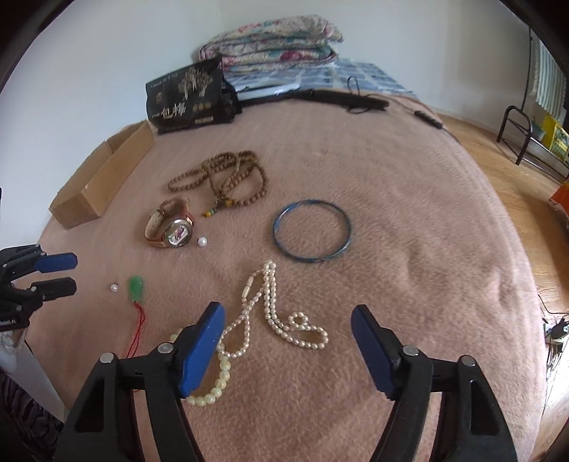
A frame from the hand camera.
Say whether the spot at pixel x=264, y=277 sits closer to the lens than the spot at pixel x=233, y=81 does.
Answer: Yes
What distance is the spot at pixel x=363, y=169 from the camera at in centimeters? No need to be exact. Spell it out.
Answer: Twenty-four centimetres
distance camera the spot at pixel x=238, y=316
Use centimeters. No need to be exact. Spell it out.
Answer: Sixteen centimetres
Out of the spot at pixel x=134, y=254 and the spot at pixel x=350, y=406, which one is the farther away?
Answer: The spot at pixel x=134, y=254
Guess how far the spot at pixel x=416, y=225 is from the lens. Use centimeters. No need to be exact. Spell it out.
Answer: Eighteen centimetres
